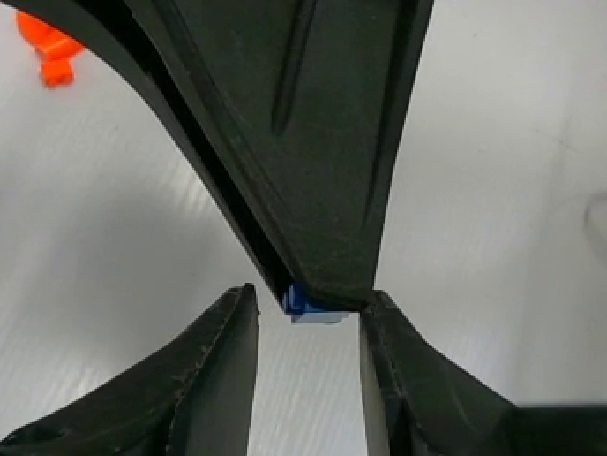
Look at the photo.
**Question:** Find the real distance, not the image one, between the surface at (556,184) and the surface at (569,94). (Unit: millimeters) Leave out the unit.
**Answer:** 78

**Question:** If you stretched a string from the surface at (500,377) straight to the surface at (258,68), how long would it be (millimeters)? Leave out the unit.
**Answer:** 315

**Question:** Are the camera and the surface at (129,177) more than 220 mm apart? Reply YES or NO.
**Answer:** YES.

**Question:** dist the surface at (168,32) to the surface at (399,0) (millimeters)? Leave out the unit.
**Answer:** 48

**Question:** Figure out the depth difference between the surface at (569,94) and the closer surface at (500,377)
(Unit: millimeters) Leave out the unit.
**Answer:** 92

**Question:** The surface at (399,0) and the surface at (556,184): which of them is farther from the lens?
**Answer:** surface at (556,184)

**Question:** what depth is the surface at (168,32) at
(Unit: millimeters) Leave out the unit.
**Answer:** 130

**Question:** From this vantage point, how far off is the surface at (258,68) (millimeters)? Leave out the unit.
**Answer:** 135

